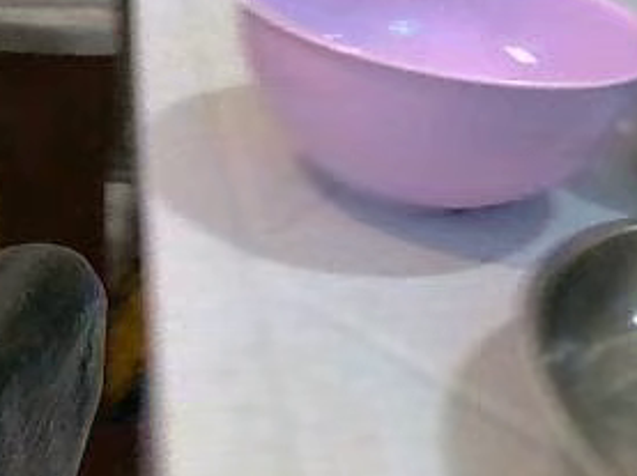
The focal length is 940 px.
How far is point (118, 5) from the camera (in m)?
0.46
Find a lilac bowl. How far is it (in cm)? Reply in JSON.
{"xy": [449, 81], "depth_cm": 25.1}
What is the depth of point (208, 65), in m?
0.40
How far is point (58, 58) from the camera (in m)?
0.43
